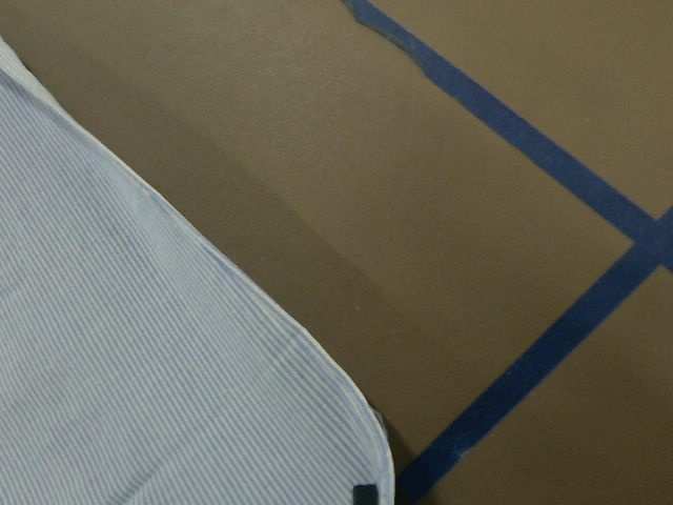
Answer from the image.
What's the depth to the spot at column 454, row 293? -> about 174 mm
What's the depth to the spot at column 494, row 124? -> about 181 mm
What's the depth to the spot at column 551, row 44? -> about 181 mm
